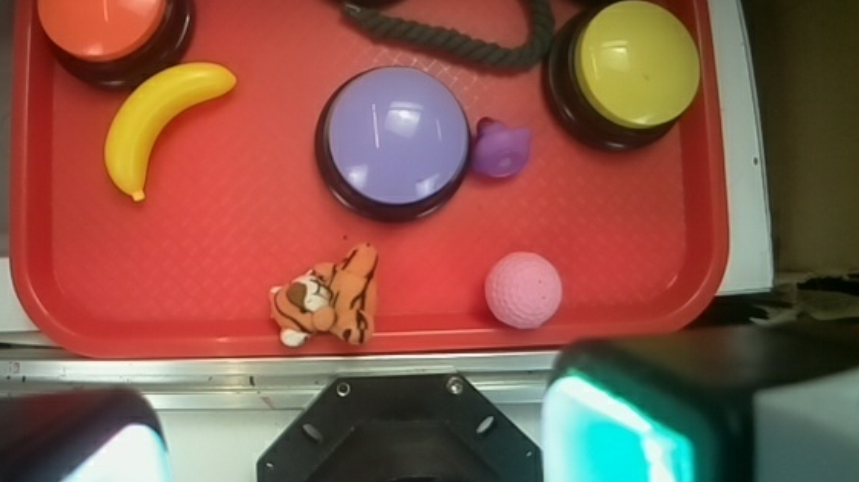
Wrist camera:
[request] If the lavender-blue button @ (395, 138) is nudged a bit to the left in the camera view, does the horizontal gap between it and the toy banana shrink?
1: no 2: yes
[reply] 2
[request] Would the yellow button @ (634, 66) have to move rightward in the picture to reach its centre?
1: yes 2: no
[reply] 2
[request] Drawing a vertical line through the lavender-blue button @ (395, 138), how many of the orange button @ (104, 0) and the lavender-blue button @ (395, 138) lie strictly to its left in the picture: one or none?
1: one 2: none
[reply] 1
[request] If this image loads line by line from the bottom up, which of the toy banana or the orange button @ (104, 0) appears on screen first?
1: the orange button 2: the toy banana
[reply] 2
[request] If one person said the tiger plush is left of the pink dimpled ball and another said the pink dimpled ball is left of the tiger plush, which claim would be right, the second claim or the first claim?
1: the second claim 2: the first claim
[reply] 2
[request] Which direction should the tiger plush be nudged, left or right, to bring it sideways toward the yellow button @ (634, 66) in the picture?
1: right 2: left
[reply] 1
